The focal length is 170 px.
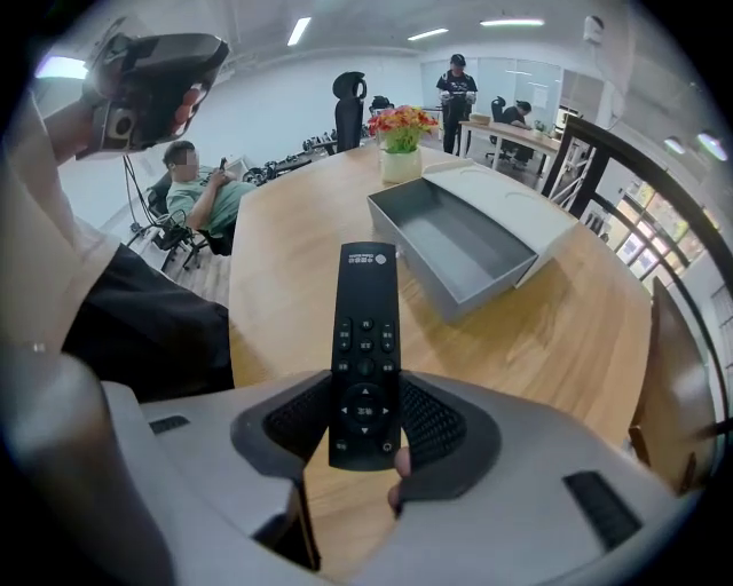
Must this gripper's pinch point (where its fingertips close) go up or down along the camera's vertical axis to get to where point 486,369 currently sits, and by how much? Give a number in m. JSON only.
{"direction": "down", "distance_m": 0.033}

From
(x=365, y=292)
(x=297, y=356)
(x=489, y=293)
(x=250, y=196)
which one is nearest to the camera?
(x=365, y=292)

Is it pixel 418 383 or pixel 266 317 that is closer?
pixel 418 383

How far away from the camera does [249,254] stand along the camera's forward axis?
0.337m

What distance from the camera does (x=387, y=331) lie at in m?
0.104

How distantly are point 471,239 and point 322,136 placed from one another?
5.602 m

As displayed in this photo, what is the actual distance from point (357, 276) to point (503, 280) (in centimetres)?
15.7

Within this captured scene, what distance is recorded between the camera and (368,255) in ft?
0.380

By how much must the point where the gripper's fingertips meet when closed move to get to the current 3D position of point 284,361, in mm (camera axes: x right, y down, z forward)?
(-96, 37, 88)

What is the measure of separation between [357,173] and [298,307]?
47.7 centimetres

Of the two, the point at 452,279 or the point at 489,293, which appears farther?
the point at 452,279

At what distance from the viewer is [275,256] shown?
0.312 metres

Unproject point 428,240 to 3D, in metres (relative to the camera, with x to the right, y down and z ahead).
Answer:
(0.099, -0.078, 0.263)

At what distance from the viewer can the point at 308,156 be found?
375.2cm

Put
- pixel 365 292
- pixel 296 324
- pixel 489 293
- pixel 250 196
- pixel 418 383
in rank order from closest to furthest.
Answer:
pixel 418 383 → pixel 365 292 → pixel 489 293 → pixel 296 324 → pixel 250 196

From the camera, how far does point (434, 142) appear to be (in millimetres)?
3144

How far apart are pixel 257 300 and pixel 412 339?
9.74 inches

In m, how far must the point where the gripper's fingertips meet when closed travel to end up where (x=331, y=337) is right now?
0.105

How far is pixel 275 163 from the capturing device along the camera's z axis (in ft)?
11.549

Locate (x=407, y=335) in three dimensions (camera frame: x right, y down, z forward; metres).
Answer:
(0.046, 0.054, 0.192)

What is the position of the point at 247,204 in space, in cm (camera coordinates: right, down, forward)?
(-44.6, -31.9, 53.3)

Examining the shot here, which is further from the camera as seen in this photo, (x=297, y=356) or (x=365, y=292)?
(x=297, y=356)

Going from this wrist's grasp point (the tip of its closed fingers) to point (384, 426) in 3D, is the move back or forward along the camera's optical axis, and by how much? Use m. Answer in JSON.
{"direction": "back", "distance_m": 0.021}

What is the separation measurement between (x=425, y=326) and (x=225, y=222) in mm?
1229

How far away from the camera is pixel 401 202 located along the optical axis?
29.4 centimetres

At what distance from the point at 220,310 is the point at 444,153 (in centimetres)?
83.4

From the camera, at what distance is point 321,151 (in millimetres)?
3864
